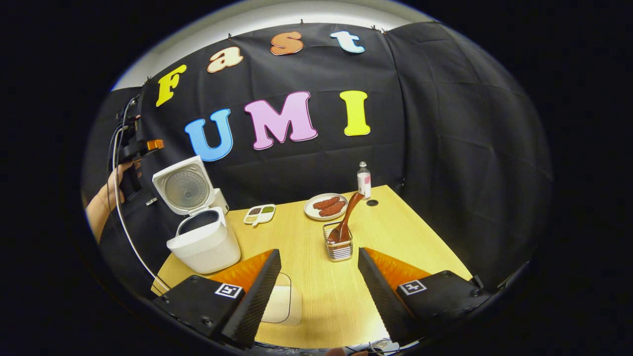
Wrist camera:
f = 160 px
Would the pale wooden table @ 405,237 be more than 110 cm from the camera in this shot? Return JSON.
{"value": false}

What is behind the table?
Black fabric with colorful letters on it hangs behind the table.

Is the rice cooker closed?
No, its lid is open.

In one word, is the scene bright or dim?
Bright

